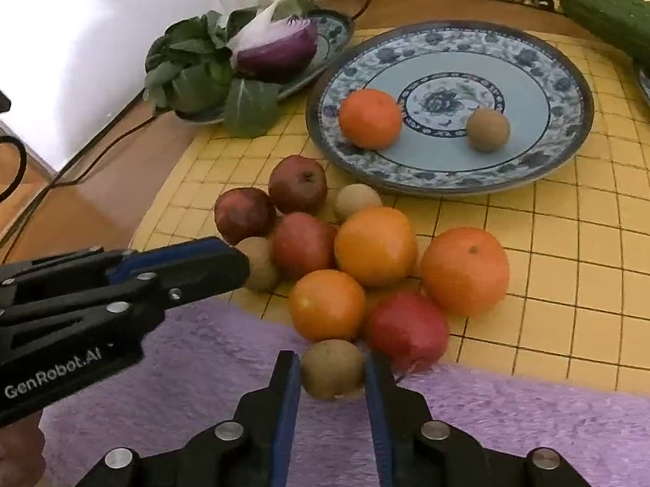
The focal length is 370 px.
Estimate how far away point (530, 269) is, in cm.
14.7
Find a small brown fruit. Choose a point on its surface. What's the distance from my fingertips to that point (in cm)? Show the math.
Where the fingertips would meet: at (338, 366), depth ≈ 12.9 cm
Small brown fruit: at (331, 374), depth ≈ 11.7 cm
Forward = object depth - fingertip depth = 11.7 - 12.9 = -1.2 cm
Right of the fingertips ≈ -0.2 cm
Down from the fingertips ≈ -0.1 cm
Total distance = sqrt(forward^2 + right^2 + down^2) = sqrt((-1.2)^2 + (-0.2)^2 + (-0.1)^2) = 1.2 cm
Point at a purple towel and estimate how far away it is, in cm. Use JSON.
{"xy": [602, 469], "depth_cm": 9.2}
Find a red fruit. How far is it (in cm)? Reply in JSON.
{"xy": [409, 329], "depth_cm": 12.5}
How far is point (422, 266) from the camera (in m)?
0.140
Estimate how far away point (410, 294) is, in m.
0.132
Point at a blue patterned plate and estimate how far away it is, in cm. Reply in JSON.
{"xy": [563, 130], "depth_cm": 16.1}
